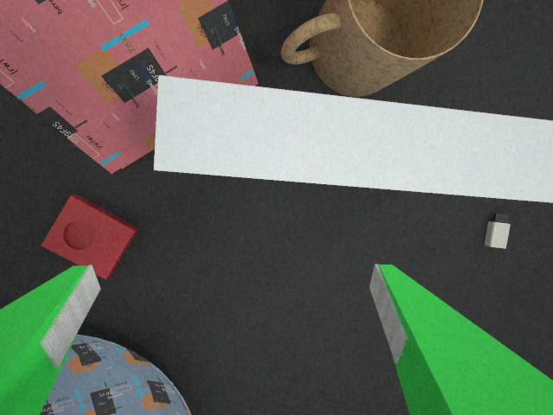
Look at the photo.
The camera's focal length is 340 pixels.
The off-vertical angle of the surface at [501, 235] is 90°.
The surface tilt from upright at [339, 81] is 1°.
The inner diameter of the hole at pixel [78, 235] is 0.025 m.
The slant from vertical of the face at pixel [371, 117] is 90°.
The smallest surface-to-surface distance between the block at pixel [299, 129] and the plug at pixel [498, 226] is 0.098 m.
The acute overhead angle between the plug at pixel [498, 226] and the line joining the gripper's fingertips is 83°.
